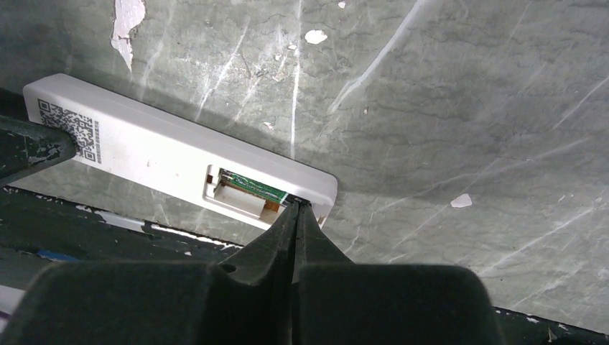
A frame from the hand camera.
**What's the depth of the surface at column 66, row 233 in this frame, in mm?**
roughly 225 millimeters

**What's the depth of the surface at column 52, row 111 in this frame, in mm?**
roughly 140 millimeters

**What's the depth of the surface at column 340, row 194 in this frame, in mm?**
roughly 166 millimeters

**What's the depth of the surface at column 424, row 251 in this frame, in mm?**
roughly 180 millimeters

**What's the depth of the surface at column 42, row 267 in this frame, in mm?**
roughly 246 millimeters

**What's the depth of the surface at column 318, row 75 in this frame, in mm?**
roughly 133 millimeters

